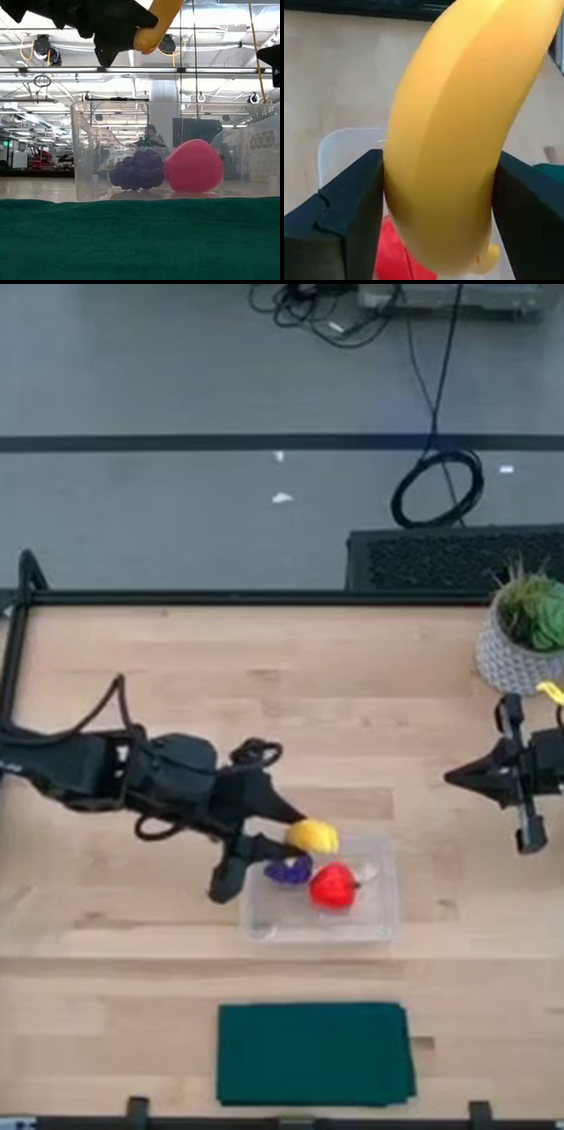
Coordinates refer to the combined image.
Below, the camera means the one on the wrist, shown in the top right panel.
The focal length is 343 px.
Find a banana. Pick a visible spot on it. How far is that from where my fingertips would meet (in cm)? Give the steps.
Where the fingertips would meet: pixel (440, 168), depth ~ 11.0 cm
Banana: pixel (469, 116), depth ~ 8.7 cm
Forward = object depth - fingertip depth = 8.7 - 11.0 = -2.3 cm
Right of the fingertips ~ 0.5 cm
Down from the fingertips ~ -1.7 cm
Straight-line distance = sqrt(forward**2 + right**2 + down**2) = sqrt((-2.3)**2 + 0.5**2 + (-1.7)**2) = 2.9 cm
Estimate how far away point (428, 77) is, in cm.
8.7
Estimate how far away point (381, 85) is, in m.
0.420
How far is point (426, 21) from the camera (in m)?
0.539
